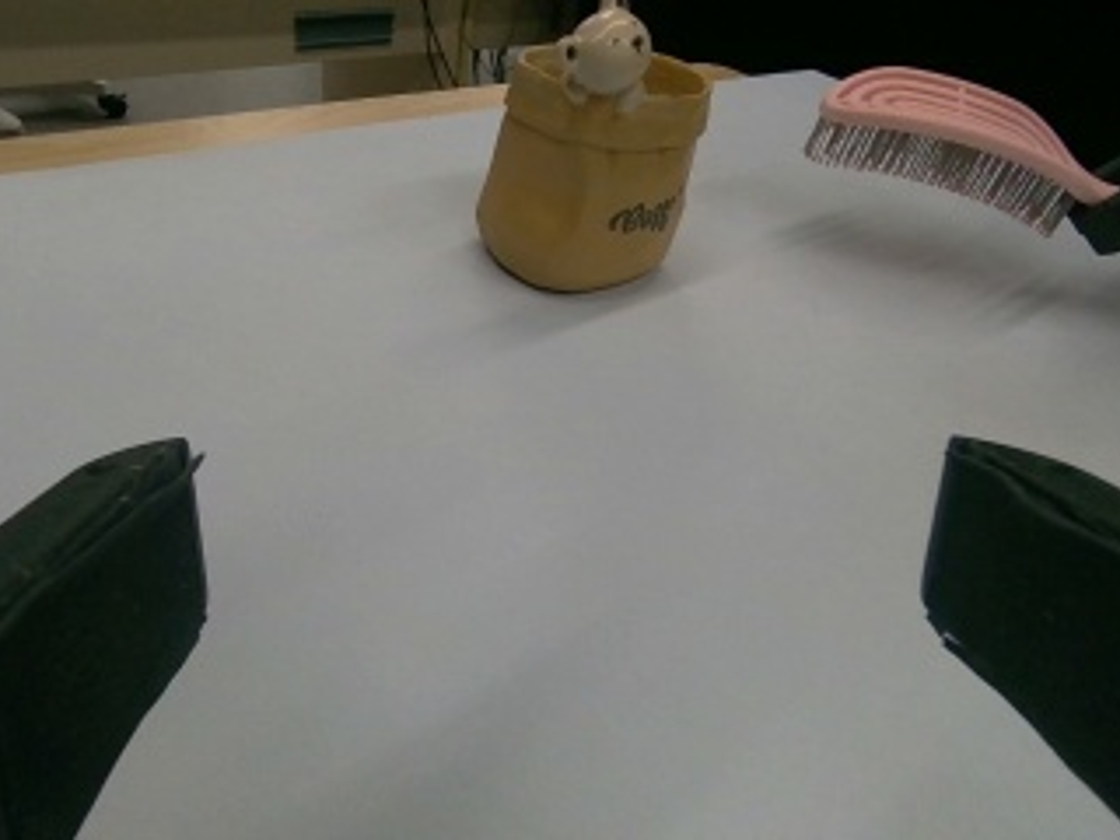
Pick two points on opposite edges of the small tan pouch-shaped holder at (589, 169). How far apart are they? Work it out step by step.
Actual span ~ 7.5 cm
Opposite edges: (497, 144), (683, 192)
Span in the image = sqrt((683 - 497)**2 + (192 - 144)**2) = 192 px
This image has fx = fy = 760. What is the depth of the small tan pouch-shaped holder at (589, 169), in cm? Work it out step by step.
Distance from the camera = focal length * actual span / span in the image = 760 * 7.5 / 192 = 29.7 cm
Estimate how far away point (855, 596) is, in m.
0.20
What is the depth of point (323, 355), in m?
0.26
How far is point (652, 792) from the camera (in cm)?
15.6
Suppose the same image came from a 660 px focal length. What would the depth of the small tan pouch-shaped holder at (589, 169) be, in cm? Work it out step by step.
Distance from the camera = focal length * actual span / span in the image = 660 * 7.5 / 192 = 25.8 cm
